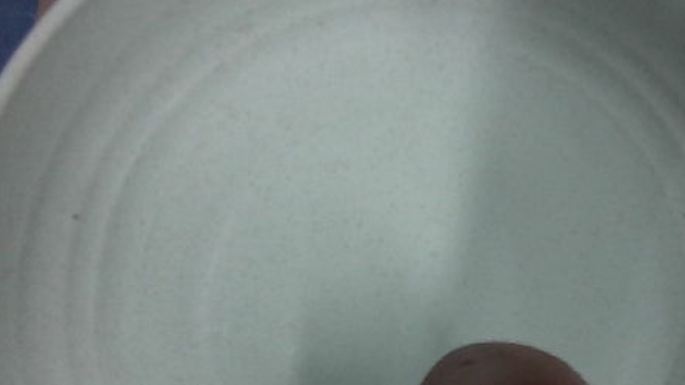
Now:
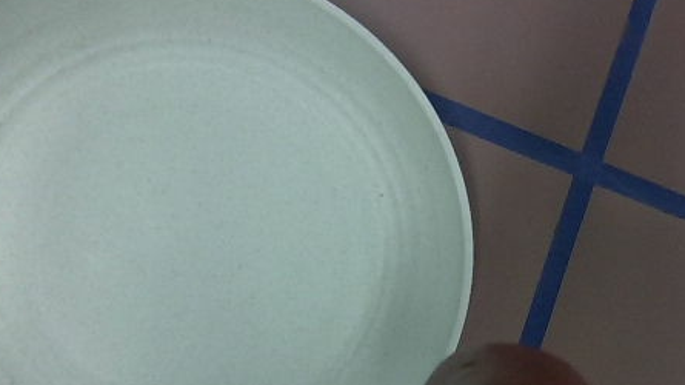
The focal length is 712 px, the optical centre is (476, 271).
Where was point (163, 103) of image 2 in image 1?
[370, 105]
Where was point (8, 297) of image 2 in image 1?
out of view
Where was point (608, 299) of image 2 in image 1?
out of view
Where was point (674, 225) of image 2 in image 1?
out of view
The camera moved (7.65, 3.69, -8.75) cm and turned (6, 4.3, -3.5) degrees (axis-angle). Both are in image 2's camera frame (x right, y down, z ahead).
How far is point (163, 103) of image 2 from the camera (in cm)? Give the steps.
Match in image 1: (370, 105)
Lens distortion: small
Without the rotation = (370, 105) rotated by (-6, -4.3, 3.5) degrees = (325, 173)
Disparity in x = 325 - 163 = 162 px
Pixels from centre = 325 - 476 = -151 px
Depth = (focal length * move right - pixels from centre * move ahead) / disparity = (712 * 7.65 - (-151) * (-8.75)) / 162 = (5446.8 - 1321.25) / 162 = 4125.55 / 162 = 25.5 cm
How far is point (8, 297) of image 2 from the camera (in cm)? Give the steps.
Match in image 1: out of view, so can't triangulate
Depth ≈ 24.6 cm
